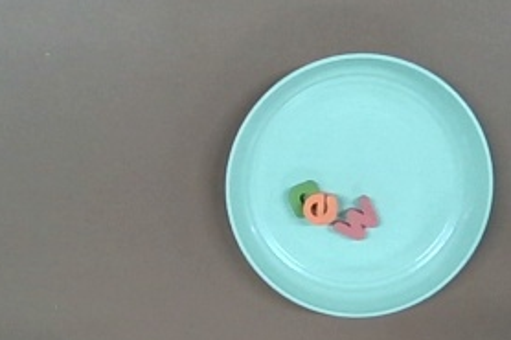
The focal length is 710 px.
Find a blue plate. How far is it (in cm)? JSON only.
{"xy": [370, 125], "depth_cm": 53.4}
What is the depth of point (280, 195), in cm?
54.7
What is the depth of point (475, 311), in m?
0.572
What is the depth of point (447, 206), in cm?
54.5
